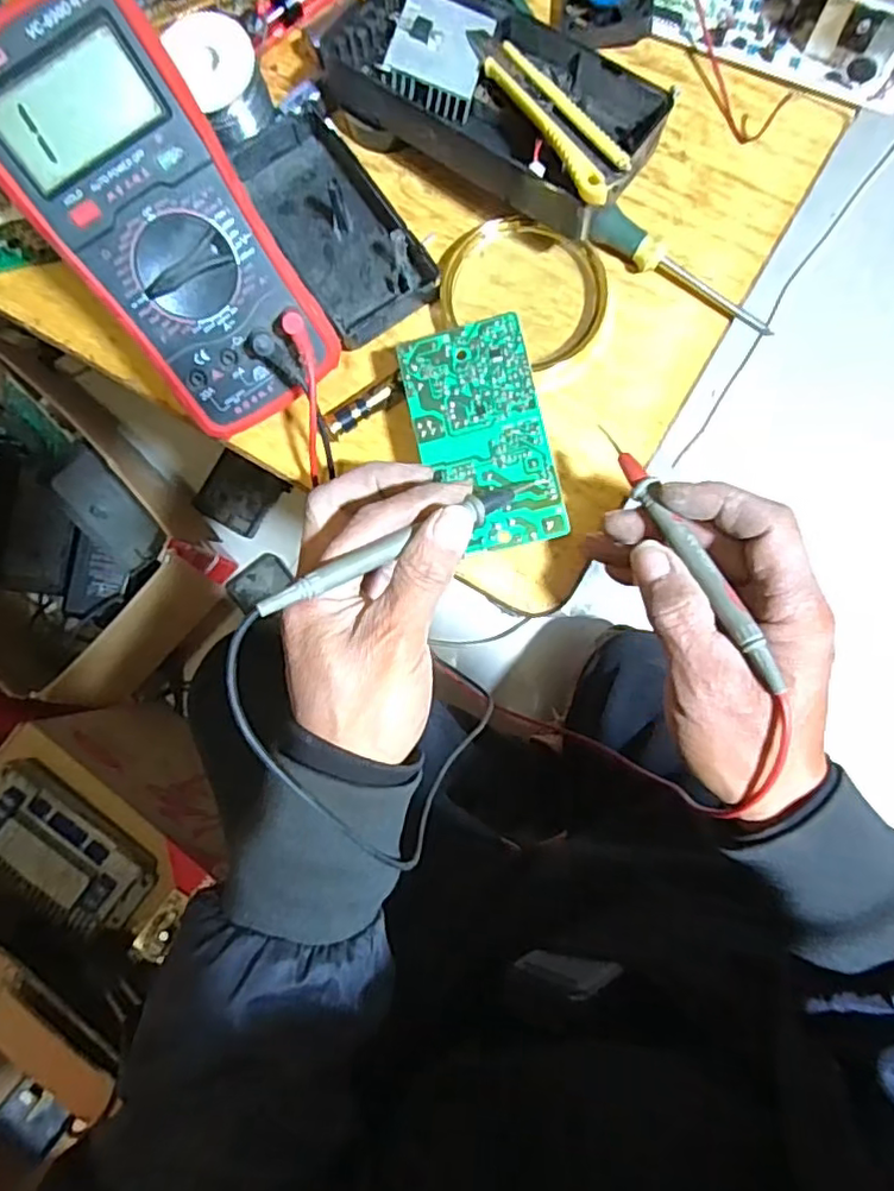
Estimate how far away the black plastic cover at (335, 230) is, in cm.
37.9
